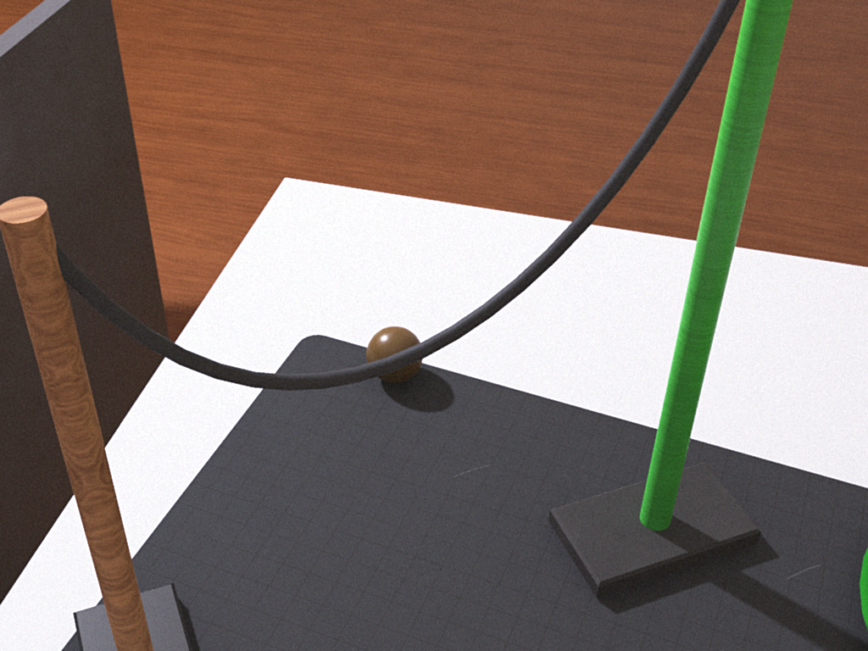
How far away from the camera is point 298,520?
2.424ft

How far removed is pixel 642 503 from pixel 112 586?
1.143 ft

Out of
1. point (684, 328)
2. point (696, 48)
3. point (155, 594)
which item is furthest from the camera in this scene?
point (155, 594)

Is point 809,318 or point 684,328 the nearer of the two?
point 684,328

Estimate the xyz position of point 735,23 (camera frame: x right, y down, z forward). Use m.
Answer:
(0.773, -0.776, 2.863)

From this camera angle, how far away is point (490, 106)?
8.196 feet

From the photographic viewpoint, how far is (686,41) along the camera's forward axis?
9.097 ft

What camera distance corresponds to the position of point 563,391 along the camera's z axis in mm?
843

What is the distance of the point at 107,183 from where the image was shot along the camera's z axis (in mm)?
1058

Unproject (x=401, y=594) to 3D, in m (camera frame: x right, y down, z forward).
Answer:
(-0.020, 0.168, 0.695)

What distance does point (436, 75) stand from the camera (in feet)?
8.552

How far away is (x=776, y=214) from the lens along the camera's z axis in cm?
218.3

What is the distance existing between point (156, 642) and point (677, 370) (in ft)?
1.114

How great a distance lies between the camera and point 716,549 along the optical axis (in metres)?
0.714

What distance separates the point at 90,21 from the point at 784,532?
0.710 meters

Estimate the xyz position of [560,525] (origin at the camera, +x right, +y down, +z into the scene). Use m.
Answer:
(0.082, 0.130, 0.723)

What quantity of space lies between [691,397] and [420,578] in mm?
205

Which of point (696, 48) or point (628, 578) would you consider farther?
point (628, 578)

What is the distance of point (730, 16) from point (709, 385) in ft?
1.342

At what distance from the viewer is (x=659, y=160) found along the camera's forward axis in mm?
2332

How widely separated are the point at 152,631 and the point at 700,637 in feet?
1.073

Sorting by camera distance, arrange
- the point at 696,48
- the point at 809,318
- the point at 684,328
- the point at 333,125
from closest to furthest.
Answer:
the point at 696,48, the point at 684,328, the point at 809,318, the point at 333,125

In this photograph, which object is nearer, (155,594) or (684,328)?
(684,328)
